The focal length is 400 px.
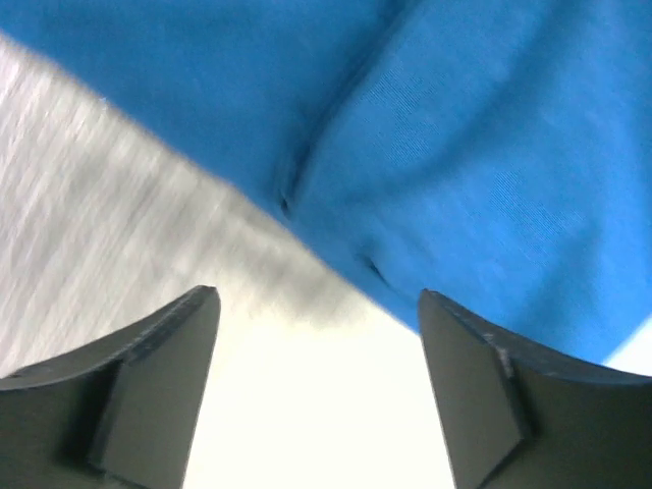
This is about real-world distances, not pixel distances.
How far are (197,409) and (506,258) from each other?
5.58 inches

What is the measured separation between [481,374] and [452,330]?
20 millimetres

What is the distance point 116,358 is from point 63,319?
0.12 meters

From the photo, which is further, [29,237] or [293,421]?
[293,421]

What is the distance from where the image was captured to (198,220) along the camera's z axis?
0.17 metres

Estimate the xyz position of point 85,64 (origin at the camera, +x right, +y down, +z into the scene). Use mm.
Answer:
(-84, -63, 137)

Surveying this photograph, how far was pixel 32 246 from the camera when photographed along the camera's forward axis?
0.543 feet

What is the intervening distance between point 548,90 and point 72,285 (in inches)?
8.39

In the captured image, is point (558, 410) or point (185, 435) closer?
point (558, 410)

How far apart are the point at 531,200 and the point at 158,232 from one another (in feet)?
0.52

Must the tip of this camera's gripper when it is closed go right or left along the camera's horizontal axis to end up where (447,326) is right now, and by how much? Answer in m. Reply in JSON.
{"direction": "right", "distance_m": 0.038}

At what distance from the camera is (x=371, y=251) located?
0.18 meters

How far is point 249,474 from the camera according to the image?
8.46 inches

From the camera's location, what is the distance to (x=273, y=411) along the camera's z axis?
20.6 cm

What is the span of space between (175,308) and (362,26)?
0.387 ft

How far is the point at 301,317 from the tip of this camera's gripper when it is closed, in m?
0.05

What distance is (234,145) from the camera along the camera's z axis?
15.4 centimetres

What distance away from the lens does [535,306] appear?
19.1cm

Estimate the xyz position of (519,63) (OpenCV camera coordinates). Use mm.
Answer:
(72, -68, 148)

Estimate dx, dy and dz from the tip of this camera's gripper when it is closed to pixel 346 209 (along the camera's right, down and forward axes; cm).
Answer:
(1.2, -3.4, 2.0)

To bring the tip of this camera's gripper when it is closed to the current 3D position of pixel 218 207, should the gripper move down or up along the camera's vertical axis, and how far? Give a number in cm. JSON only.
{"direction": "up", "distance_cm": 3.5}

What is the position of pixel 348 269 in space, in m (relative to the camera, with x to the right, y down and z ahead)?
(0.010, 0.010, 0.183)

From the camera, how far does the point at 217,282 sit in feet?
0.60

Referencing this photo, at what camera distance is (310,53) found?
0.15 m

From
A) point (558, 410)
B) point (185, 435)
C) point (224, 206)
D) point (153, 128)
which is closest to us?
point (558, 410)

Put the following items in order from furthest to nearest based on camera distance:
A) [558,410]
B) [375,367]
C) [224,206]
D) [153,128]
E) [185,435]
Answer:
[375,367]
[224,206]
[153,128]
[185,435]
[558,410]

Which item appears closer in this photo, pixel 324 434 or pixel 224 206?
pixel 224 206
